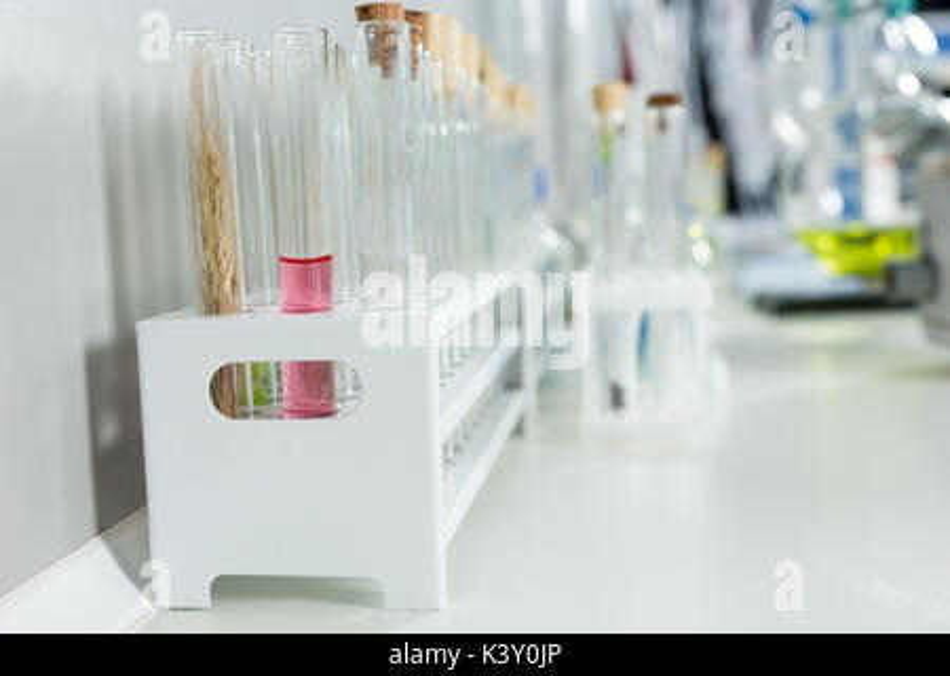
The tall glass tube located at (302, 210) is at a depth of 0.625 meters.
The yellow liquid located at (860, 248) is at a depth of 1.428 meters.
In this image, the surface at (832, 102) is behind the surface at (366, 288) by roughly 0.909 meters.
The distance between the lens and the white plastic rack base located at (319, 463) is 0.593 meters.
The depth of the pink liquid in test tube located at (307, 301) is 0.604 meters.
From where the picture was taken, the surface at (188, 49) is about 0.597 meters away.
The z-distance from the camera to the surface at (279, 182) is 0.628 meters.
